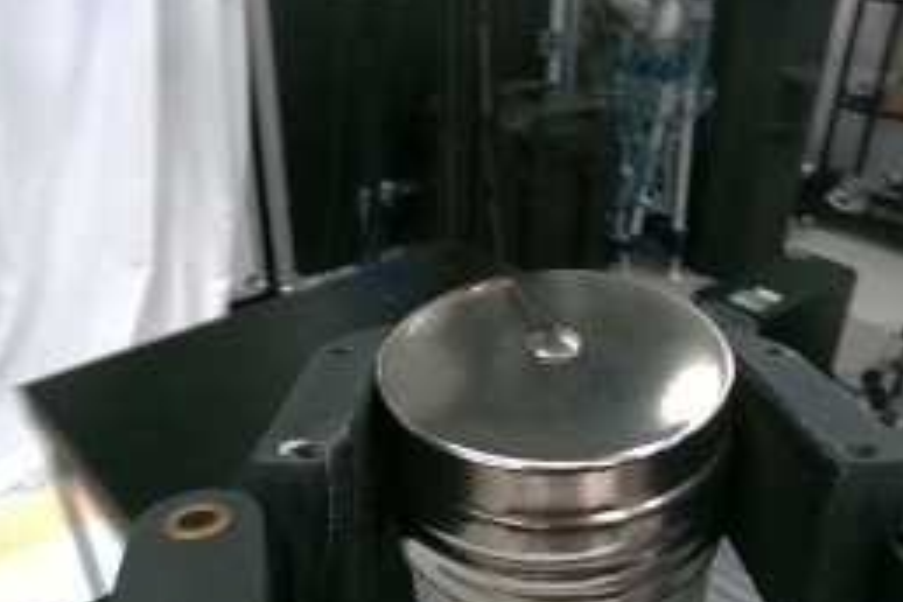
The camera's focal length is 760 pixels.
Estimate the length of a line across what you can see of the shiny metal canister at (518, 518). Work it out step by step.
Real size ≈ 3.6 cm
Edge pixels: (393, 518), (719, 518)
Size in pixels = 719 − 393 = 326 px
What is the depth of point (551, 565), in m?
0.076
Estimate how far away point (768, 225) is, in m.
2.391
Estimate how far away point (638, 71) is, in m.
2.233
